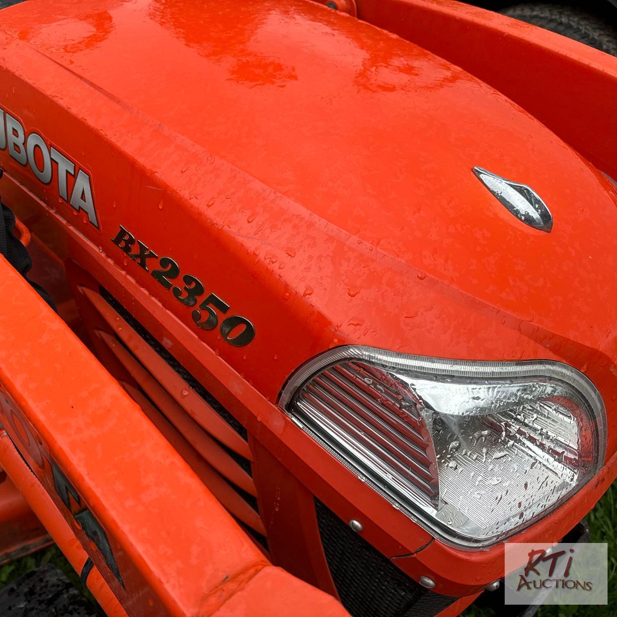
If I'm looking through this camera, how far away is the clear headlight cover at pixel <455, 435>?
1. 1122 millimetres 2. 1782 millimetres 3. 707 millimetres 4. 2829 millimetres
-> 3
